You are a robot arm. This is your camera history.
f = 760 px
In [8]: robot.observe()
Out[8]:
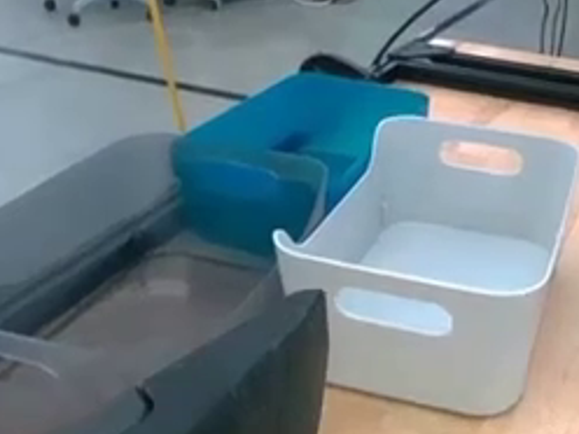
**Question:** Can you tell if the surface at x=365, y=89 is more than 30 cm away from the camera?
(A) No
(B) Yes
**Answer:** B

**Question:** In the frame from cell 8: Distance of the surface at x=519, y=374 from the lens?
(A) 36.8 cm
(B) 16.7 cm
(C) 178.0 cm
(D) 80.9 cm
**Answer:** A

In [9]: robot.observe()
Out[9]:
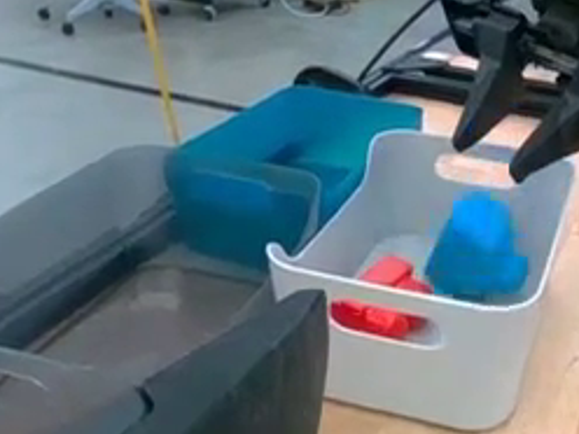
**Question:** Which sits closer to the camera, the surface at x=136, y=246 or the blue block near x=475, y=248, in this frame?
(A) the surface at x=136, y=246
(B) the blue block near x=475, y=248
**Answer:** B

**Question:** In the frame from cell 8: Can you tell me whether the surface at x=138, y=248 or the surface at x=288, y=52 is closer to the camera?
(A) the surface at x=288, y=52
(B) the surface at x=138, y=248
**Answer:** B

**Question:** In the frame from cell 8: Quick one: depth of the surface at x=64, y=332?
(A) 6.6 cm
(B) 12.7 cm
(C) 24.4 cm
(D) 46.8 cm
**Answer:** D

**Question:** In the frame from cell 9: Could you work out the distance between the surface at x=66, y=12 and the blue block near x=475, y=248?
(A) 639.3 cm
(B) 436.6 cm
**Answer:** B

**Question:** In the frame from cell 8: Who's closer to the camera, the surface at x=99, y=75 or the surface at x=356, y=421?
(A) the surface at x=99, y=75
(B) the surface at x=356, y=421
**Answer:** B

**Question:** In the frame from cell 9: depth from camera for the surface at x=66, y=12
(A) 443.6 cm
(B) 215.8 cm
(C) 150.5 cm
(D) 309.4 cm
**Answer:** A

